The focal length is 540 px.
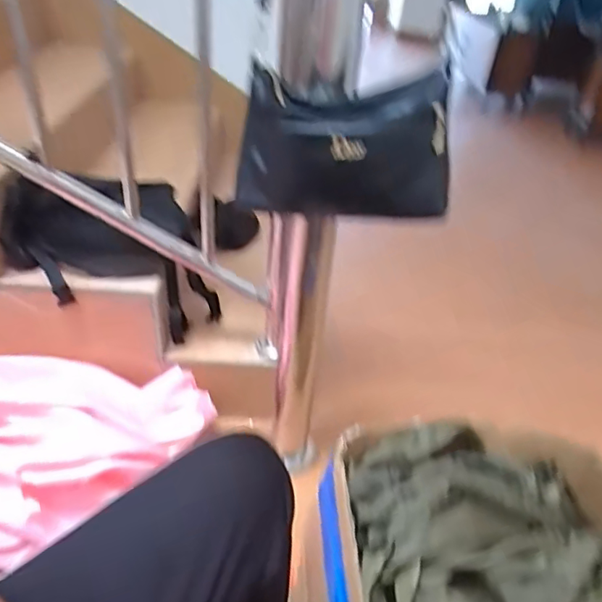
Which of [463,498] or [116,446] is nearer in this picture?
[463,498]

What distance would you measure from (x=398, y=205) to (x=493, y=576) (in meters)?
0.45

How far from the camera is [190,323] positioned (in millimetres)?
1184

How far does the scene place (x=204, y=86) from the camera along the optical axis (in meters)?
1.80

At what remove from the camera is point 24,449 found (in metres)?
0.84

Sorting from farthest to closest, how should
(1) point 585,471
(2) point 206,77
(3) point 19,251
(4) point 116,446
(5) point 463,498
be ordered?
(2) point 206,77 > (3) point 19,251 > (4) point 116,446 > (1) point 585,471 > (5) point 463,498

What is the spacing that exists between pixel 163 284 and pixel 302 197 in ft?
1.46

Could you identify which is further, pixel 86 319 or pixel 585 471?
pixel 86 319

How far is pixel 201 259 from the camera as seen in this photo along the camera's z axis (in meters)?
1.00

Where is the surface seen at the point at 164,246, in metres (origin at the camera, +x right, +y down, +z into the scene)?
(-0.249, -0.099, 0.995)

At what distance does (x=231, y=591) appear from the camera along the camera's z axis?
0.47 m

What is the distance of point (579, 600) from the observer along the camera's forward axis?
56.2cm

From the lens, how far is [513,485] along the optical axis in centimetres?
69.8

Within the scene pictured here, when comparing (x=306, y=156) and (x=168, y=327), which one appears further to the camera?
(x=168, y=327)

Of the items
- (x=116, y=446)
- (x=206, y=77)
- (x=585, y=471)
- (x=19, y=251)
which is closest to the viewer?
(x=585, y=471)

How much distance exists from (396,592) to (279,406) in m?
0.56

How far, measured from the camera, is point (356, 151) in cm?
61.6

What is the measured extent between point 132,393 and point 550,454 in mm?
715

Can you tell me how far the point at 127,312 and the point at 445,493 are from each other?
0.66 m

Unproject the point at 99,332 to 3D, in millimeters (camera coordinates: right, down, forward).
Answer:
(-384, 61, 1028)

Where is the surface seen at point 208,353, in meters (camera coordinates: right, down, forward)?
(-0.189, 0.108, 1.102)

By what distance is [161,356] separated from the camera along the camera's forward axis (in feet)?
3.55

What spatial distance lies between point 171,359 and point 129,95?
1081 mm
